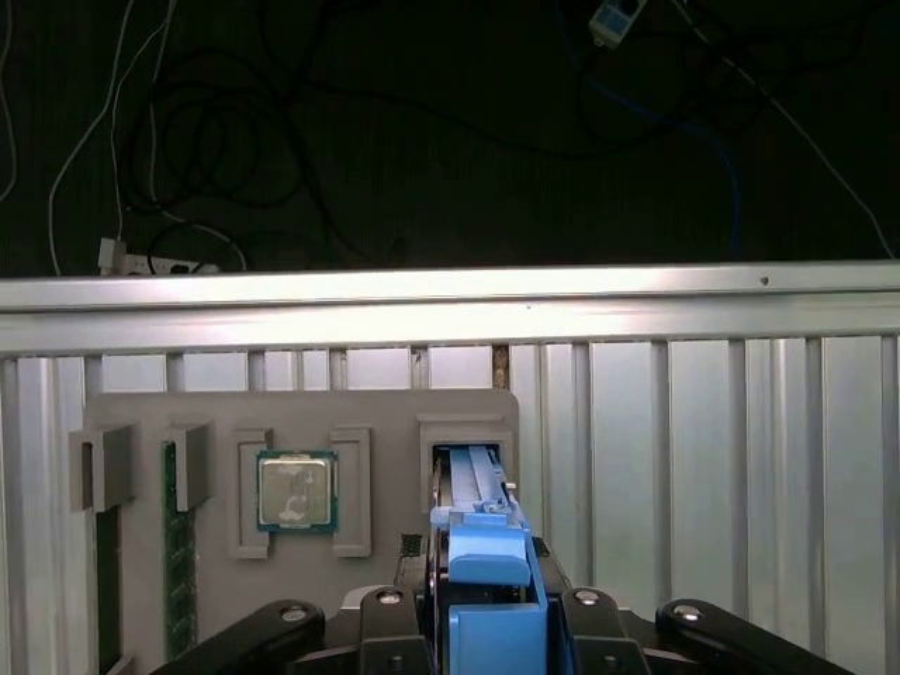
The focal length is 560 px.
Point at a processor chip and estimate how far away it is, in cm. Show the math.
Pixel: (296, 485)
Edge pixels: (297, 452), (297, 529)
Size in pixels = 529 - 452 = 77 px
Real size ~ 3.6 cm
Depth = focal length * real size / size in pixels = 560 * 3.6 / 77 = 26.2 cm
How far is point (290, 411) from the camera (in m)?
0.26
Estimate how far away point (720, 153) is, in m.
1.11
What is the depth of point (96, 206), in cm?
109.2
